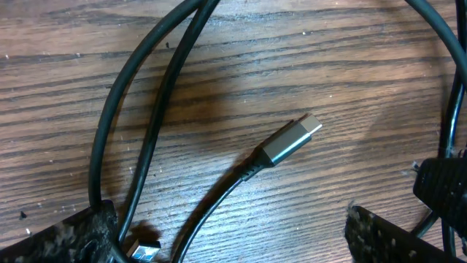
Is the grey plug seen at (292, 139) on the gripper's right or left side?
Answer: right
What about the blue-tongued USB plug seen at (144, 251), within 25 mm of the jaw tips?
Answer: no
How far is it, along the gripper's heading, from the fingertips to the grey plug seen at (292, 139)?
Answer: 22 mm
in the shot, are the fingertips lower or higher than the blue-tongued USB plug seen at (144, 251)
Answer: higher
